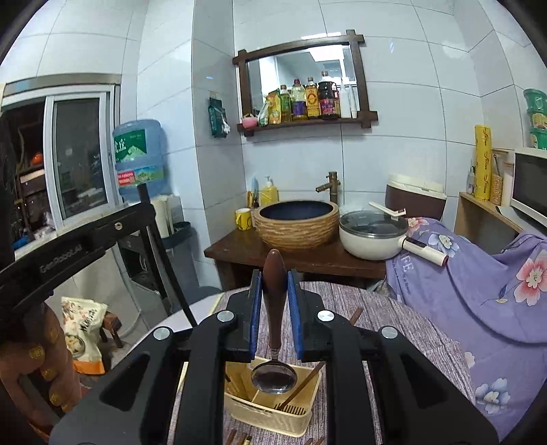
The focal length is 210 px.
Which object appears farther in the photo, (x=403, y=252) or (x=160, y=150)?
(x=160, y=150)

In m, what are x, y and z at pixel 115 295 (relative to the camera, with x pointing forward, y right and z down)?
(0.909, -0.915, 0.434)

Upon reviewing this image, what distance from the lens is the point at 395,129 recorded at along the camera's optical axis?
0.871 m

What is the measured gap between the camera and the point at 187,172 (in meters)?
0.938

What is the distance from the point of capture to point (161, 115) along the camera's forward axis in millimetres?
895

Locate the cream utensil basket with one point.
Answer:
[274,407]

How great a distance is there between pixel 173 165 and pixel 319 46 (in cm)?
102.0

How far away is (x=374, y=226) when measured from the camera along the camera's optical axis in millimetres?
709

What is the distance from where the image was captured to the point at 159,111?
89.3cm

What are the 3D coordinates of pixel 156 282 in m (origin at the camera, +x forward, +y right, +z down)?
(0.880, -0.567, 0.299)

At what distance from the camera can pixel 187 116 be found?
839 millimetres

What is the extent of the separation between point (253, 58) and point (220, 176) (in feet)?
2.506

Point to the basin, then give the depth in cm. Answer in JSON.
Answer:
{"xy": [296, 223], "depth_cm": 78.1}

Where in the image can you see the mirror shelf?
(304, 82)

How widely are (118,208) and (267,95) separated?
3.245ft

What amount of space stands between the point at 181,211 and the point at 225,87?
0.739m

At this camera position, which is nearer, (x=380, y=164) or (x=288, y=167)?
(x=380, y=164)

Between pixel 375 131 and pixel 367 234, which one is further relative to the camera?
pixel 375 131

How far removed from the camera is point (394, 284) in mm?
620

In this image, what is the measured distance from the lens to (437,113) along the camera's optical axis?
73.6cm
